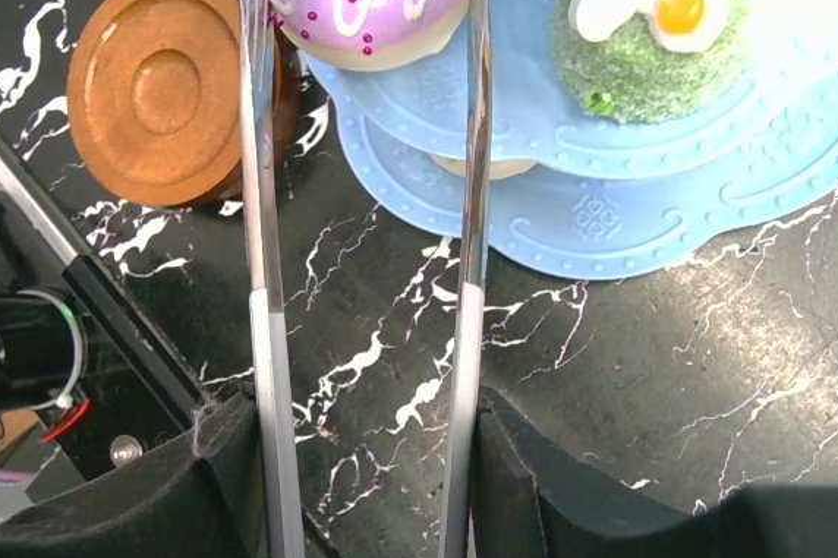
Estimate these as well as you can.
If I draw an arrow from the gripper to the green cake located at (636,82), does it point right or left?
(A) right
(B) left
Answer: (A) right
When packing items in order from the camera's right side to its left side, would the gripper be packed after the green cake located at (636,82)?
(A) yes
(B) no
Answer: (A) yes
Imagine wiping the image blank with a sideways stroke beginning at the left border. Does the brown saucer located at (153,68) vanish ahead of the centre point?
(A) yes
(B) no
Answer: (A) yes
